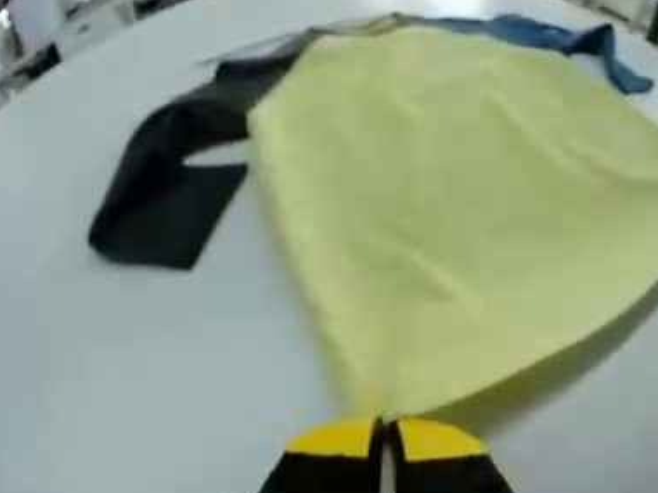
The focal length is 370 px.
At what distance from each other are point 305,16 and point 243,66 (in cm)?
21.0

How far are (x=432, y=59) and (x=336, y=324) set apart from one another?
0.933 ft

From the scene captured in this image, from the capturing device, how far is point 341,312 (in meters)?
0.165

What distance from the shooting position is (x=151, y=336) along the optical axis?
172 mm

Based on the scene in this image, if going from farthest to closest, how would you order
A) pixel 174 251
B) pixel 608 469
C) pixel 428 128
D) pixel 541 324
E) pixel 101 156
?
pixel 101 156 → pixel 428 128 → pixel 174 251 → pixel 541 324 → pixel 608 469

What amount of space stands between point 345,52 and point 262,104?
11.6 centimetres

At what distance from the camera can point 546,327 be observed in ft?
0.471

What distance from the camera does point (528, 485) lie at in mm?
104

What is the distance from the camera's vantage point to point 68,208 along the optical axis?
0.845 ft

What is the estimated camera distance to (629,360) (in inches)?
4.90

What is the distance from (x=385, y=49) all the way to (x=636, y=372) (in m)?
0.352

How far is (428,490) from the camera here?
68 mm

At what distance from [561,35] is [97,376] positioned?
0.598 m

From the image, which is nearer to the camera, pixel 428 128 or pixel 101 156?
pixel 428 128

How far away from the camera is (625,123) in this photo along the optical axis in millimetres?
236

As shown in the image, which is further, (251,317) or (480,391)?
(251,317)

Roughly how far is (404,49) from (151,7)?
14.726ft

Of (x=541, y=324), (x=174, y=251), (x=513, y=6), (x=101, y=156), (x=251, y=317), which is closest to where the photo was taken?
(x=541, y=324)

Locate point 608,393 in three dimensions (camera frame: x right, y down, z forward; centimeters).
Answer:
(12.2, 6.6, 11.8)

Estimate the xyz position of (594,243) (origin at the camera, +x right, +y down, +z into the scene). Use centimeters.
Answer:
(14.9, -0.3, 16.8)

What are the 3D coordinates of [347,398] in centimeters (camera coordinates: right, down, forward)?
(0.6, 6.0, 13.7)

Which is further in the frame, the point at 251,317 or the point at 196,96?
the point at 196,96

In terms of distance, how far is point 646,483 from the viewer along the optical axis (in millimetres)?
87
